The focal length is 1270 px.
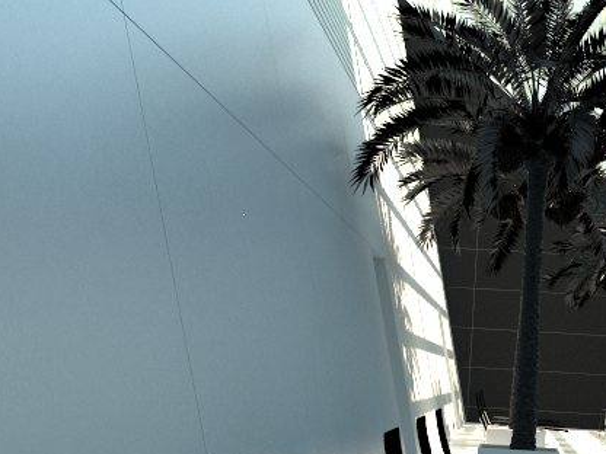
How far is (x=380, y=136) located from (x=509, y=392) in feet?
83.2

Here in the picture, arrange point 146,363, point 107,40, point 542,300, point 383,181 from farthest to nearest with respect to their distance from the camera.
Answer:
point 542,300 → point 383,181 → point 107,40 → point 146,363

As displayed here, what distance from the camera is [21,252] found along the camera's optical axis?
471cm

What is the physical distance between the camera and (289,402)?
9313 mm

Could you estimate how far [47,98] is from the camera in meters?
5.41

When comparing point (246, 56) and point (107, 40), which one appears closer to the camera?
point (107, 40)

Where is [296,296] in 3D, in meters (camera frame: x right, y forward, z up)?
(-0.06, 10.63, -0.56)

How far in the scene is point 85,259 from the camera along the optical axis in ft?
17.7

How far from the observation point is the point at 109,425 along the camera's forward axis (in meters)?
5.21

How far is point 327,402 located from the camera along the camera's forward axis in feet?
36.6

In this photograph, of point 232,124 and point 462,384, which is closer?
point 232,124

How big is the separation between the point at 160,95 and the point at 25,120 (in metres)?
2.30

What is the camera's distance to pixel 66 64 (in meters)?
5.76

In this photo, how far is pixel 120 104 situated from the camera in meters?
6.48

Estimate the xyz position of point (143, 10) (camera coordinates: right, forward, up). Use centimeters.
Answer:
(-82, 738, 110)

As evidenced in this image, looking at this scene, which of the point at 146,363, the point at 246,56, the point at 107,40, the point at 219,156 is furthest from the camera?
the point at 246,56

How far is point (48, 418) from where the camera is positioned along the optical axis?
4573mm

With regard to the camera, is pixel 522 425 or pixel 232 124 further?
pixel 522 425

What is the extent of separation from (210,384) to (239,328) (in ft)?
3.63

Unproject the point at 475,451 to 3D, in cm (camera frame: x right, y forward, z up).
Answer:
(336, 2478, -433)

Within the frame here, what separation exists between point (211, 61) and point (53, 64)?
3.50 metres

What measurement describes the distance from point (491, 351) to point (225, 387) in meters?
33.3

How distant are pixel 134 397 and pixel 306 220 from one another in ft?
21.5
